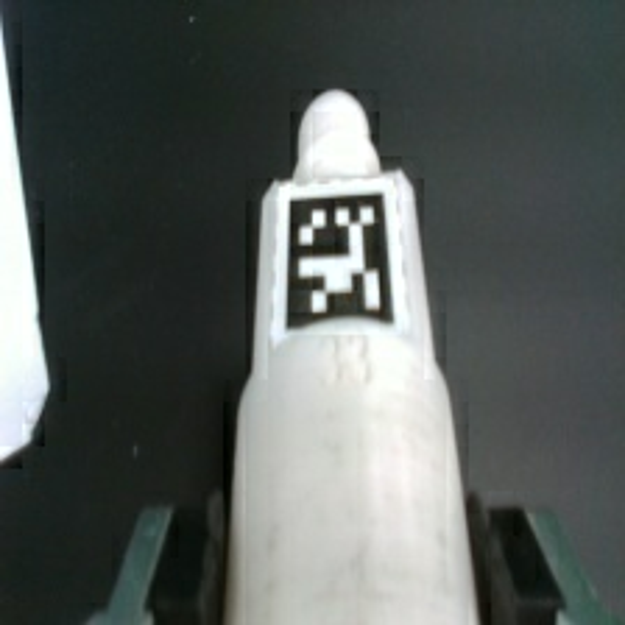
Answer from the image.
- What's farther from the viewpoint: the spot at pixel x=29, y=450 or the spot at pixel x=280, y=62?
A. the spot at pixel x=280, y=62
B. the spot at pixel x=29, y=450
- A
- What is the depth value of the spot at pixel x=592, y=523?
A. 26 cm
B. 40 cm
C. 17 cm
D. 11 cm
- D
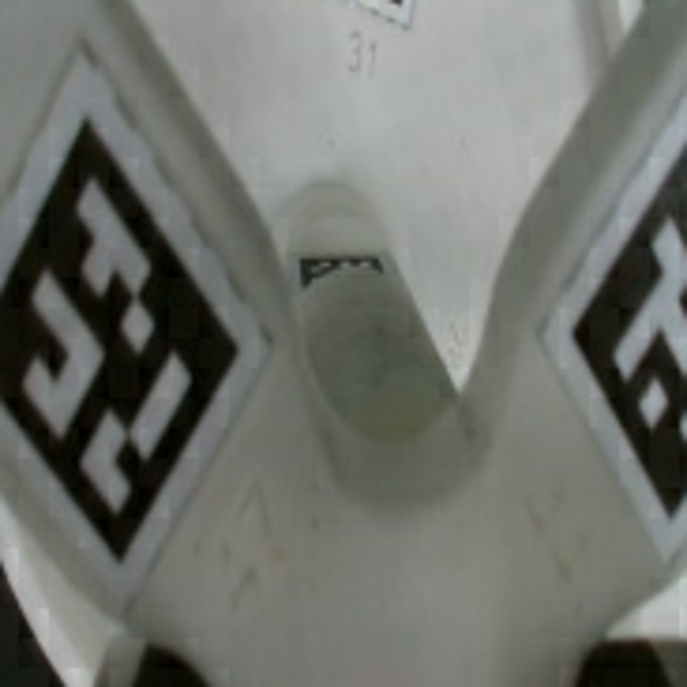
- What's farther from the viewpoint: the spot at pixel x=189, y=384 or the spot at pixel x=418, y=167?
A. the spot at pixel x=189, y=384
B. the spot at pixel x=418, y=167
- B
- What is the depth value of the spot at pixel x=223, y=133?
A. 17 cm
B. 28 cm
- A
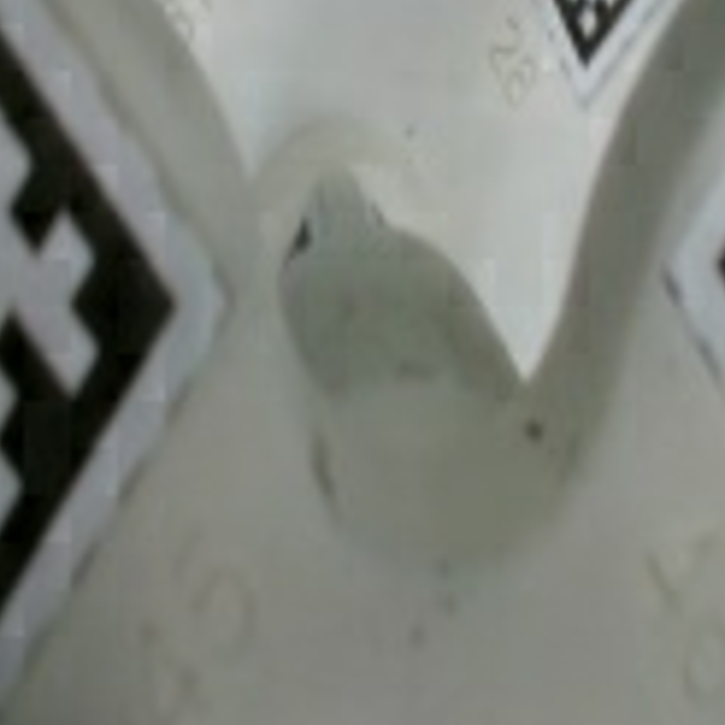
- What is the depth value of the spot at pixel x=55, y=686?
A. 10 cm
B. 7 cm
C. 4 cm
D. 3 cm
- B
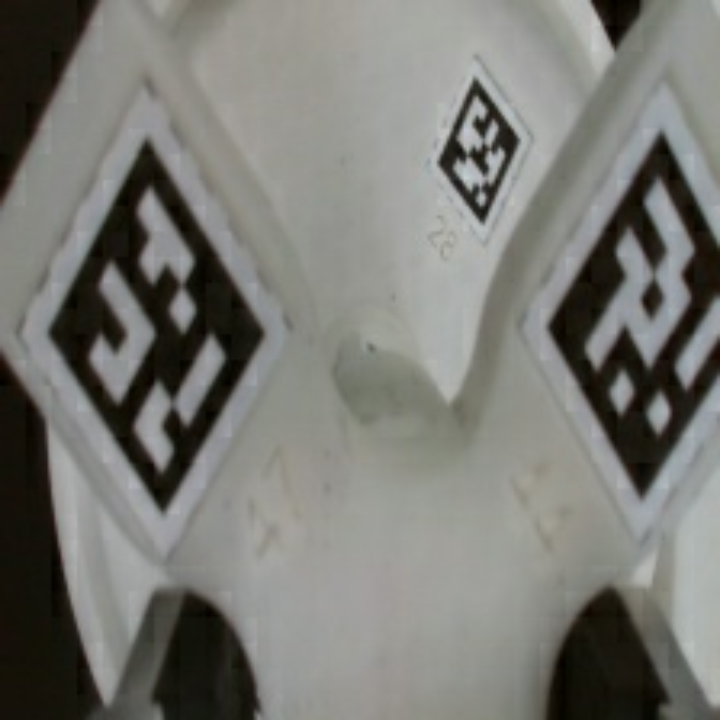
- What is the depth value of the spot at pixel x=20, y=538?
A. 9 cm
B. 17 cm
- B
